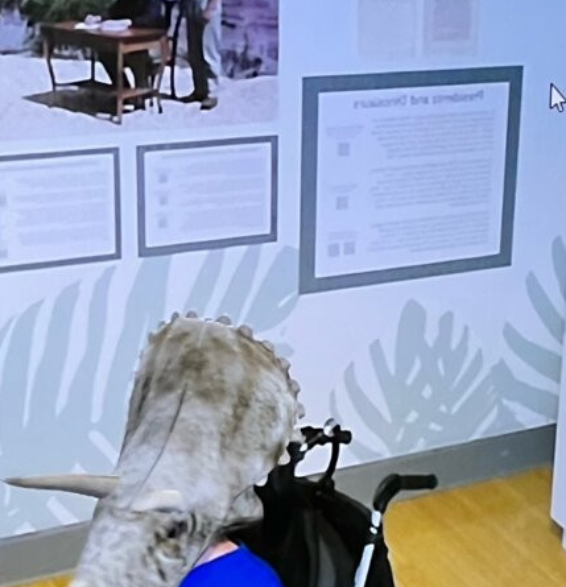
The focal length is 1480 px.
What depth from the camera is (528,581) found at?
372cm

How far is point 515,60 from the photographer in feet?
12.9

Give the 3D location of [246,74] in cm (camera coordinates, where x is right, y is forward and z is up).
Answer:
(-9, 357, 52)

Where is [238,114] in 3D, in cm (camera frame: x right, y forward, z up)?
(-11, 359, 43)

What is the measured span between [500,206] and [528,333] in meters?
0.41

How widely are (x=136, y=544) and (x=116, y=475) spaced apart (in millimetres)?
123

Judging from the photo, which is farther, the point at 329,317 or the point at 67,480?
the point at 329,317

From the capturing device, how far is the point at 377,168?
151 inches

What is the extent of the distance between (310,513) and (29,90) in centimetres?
140

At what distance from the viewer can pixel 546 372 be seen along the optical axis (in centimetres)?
433

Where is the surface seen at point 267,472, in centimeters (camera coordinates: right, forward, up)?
(-2, 192, -23)

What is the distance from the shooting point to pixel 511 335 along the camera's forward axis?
421 cm

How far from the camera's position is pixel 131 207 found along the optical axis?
3.52m

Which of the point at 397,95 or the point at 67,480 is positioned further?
the point at 397,95

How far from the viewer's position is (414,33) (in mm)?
3760

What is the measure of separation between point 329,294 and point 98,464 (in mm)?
746

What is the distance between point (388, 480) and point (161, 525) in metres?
0.73

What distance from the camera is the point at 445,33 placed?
150 inches

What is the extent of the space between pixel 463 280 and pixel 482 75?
0.55 m

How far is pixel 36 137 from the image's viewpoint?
11.0 ft
